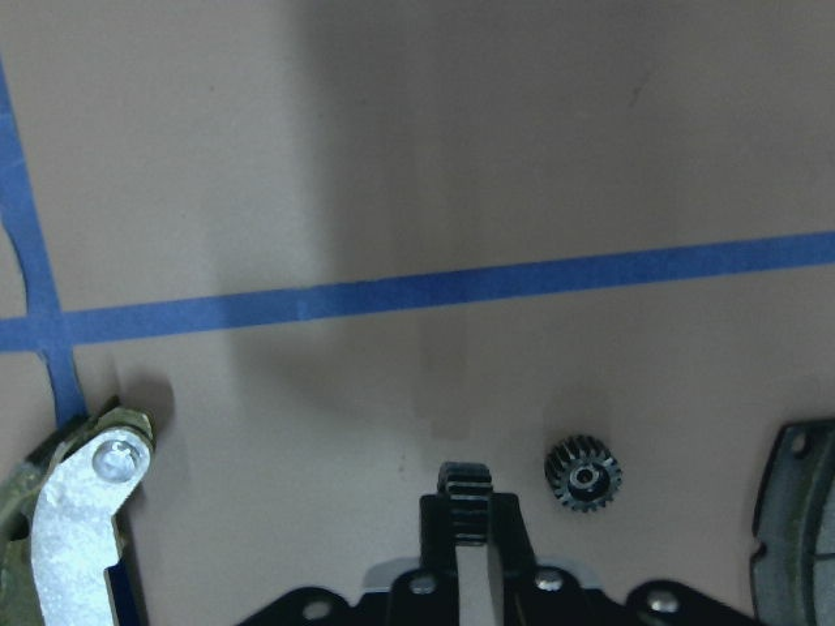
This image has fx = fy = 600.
Prompt: Find the true width of the bearing gear at (583, 475). [mm]
Response: Looks like 21mm.

Prompt: What distance is the bearing gear at (583, 475) from the camera at in mm?
Response: It's roughly 189mm from the lens.

